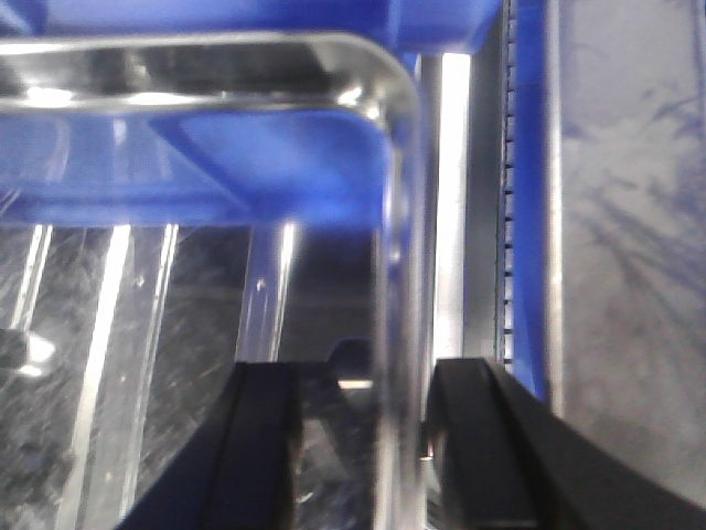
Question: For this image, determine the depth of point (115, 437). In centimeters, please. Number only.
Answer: 21

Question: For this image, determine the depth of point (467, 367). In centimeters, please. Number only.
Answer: 11

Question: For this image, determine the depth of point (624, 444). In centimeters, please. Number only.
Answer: 12

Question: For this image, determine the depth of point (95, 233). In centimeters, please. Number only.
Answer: 22

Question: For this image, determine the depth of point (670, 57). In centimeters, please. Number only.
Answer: 14

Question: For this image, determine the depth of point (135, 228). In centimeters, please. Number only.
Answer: 22

